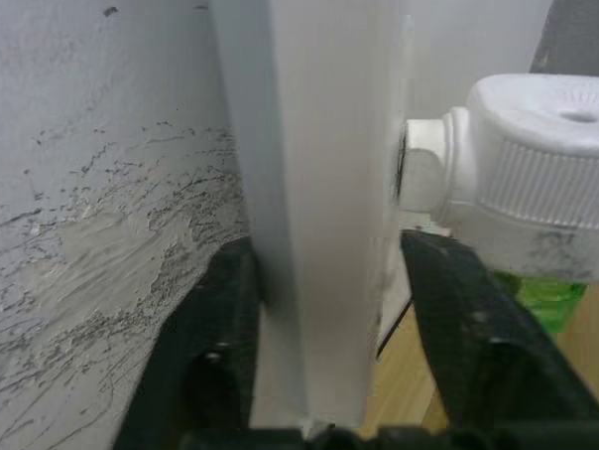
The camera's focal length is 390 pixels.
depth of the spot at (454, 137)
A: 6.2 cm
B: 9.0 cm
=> B
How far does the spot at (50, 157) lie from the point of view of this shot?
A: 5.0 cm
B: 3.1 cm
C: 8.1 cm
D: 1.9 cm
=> C
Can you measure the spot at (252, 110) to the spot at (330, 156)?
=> 1.6 cm.
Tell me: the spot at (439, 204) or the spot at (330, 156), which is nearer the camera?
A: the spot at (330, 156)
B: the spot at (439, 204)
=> A
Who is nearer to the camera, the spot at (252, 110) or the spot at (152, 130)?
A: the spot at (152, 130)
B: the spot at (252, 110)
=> B
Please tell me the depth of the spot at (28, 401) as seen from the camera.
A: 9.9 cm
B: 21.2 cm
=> A
